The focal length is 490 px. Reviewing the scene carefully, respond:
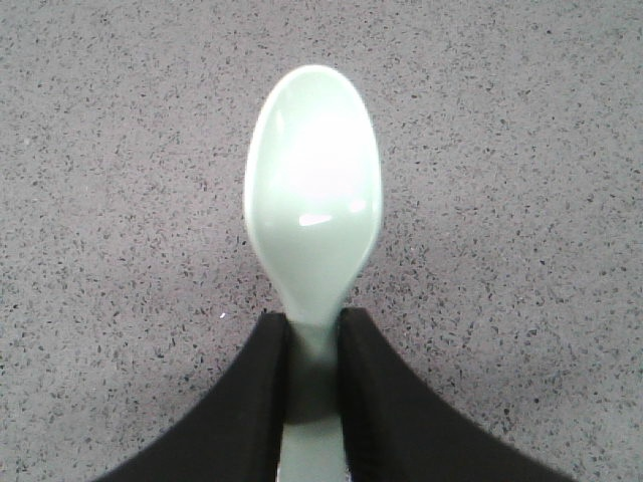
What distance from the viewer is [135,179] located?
0.945ft

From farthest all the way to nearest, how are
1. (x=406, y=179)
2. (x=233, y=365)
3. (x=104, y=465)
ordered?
(x=406, y=179) > (x=104, y=465) > (x=233, y=365)

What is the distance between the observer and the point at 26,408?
24.9 centimetres

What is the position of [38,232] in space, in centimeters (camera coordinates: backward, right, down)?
(-27.8, -15.1, 0.7)

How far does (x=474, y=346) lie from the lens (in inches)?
9.99

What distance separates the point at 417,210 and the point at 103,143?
187 mm

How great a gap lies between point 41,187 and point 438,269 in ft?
0.747

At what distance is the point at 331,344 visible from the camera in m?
0.110

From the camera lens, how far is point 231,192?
28.4 centimetres

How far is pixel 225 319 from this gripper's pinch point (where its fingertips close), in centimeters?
14.9

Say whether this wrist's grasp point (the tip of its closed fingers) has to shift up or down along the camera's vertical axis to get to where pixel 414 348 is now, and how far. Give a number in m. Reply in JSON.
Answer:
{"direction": "down", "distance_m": 0.035}

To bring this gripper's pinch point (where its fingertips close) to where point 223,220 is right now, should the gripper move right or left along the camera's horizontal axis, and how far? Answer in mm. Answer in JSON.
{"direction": "left", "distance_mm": 49}

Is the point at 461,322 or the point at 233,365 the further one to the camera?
the point at 461,322

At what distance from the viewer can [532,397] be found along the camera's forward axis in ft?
0.807

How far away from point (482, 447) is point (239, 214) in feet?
0.738

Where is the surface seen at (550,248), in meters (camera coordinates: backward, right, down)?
(-0.269, 0.128, 0.015)

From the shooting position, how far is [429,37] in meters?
0.315

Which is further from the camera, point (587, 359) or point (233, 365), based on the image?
point (587, 359)

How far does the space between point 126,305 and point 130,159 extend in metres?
0.086

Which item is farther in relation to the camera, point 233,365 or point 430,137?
point 430,137

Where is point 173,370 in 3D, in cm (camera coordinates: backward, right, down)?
(-25.3, -6.9, 7.6)

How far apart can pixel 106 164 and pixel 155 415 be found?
0.143 meters

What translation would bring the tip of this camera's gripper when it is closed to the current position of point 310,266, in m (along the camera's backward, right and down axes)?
(0.004, 0.000, -0.019)

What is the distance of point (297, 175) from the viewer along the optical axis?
0.117m

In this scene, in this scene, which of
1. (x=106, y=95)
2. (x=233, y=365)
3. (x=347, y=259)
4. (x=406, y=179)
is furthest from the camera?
(x=106, y=95)

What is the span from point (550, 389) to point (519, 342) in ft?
0.082

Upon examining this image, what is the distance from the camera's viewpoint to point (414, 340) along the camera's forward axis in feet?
0.838
